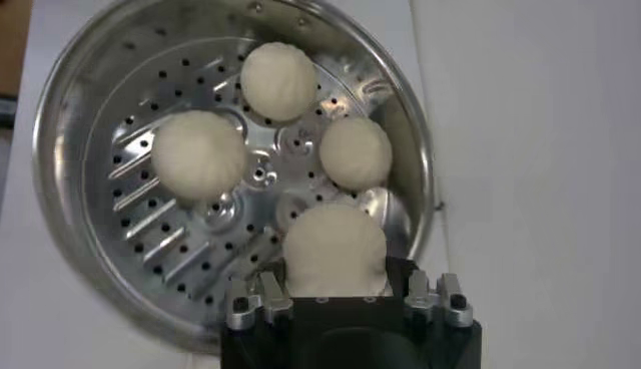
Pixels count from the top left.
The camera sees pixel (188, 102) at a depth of 31 centimeters.
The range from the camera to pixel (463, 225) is 53 centimeters.
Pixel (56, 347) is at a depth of 34 centimeters.
